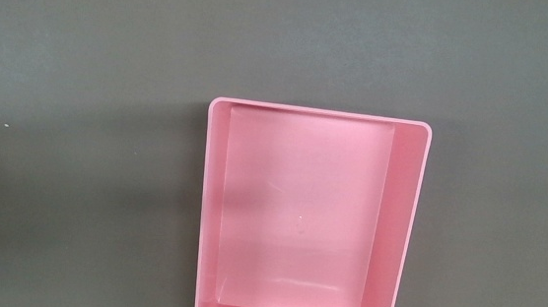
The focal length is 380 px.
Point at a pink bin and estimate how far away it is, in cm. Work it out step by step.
Pixel: (405, 226)
Edges: (200, 224), (406, 248)
Apparent span = √((406 − 200)² + (248 − 224)²) = 207 px
Physical span ≈ 24.0 cm
Distance from the camera = focal length × physical span ÷ apparent span = 380 × 24.0 ÷ 207 = 44.1 cm
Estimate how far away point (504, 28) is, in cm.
47.1
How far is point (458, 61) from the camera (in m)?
0.481
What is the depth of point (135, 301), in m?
0.567
